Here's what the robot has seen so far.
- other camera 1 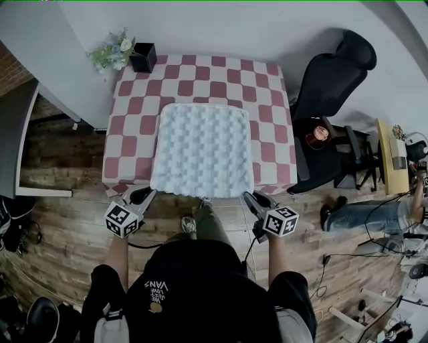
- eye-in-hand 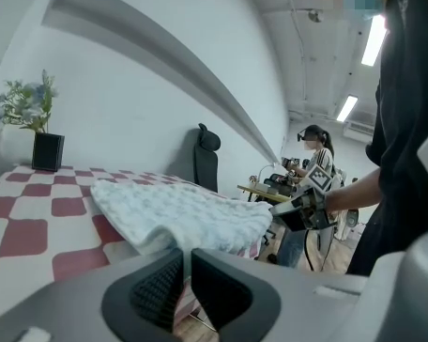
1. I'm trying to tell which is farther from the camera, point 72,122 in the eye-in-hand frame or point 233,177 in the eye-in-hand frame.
Point 233,177 in the eye-in-hand frame
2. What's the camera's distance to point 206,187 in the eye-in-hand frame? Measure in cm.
103 cm
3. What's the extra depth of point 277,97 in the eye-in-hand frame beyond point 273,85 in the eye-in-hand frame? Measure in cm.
35 cm
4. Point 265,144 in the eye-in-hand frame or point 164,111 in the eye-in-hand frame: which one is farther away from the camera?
Point 265,144 in the eye-in-hand frame
